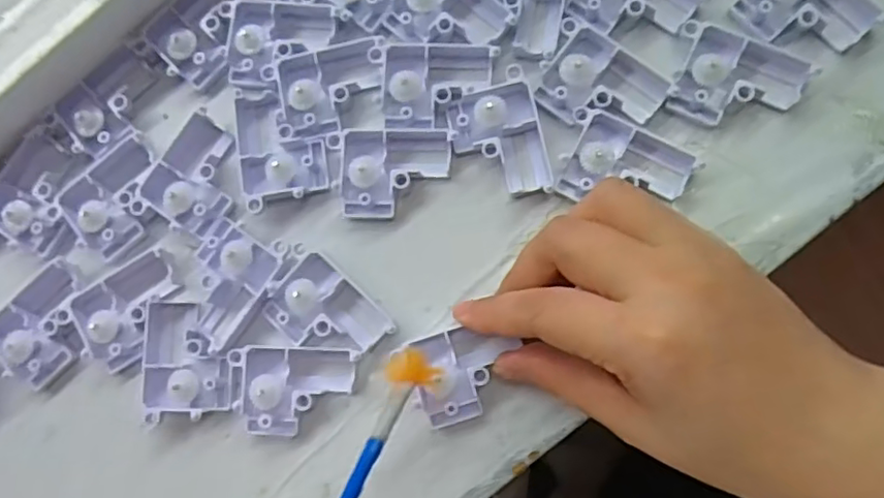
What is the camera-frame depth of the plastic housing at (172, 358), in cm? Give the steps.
Edge pixels: (192, 302), (192, 420)
Physical size across the line of sight ≈ 4.8 cm
Size in the image = 420 - 302 = 118 px
Focal length ≈ 640 px
Distance from the camera = focal length * physical size / size in the image = 640 * 4.8 / 118 = 26.0 cm
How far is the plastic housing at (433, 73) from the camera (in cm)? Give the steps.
Edge pixels: (381, 85), (491, 84)
Physical size across the line of sight ≈ 4.5 cm
Size in the image = sqrt((491 - 381)^2 + (85 - 84)^2) = 110 px
Distance from the camera = focal length * physical size / size in the image = 640 * 4.5 / 110 = 26.2 cm
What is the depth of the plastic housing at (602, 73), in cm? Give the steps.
Edge pixels: (555, 55), (647, 121)
Physical size across the line of sight ≈ 4.6 cm
Size in the image = sqrt((647 - 555)^2 + (121 - 55)^2) = 113 px
Distance from the camera = focal length * physical size / size in the image = 640 * 4.6 / 113 = 26.1 cm
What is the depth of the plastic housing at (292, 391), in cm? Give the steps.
Edge pixels: (240, 391), (352, 391)
Physical size across the line of sight ≈ 4.5 cm
Size in the image = 352 - 240 = 112 px
Distance from the camera = focal length * physical size / size in the image = 640 * 4.5 / 112 = 25.7 cm
